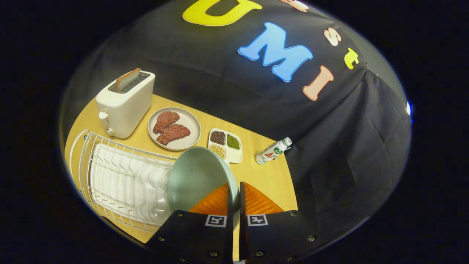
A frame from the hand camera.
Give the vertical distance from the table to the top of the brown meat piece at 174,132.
1.9 cm
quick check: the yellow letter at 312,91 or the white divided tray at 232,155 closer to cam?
the white divided tray
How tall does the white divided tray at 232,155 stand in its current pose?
1.6 cm
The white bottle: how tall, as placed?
19.0 cm
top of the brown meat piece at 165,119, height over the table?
2.4 cm
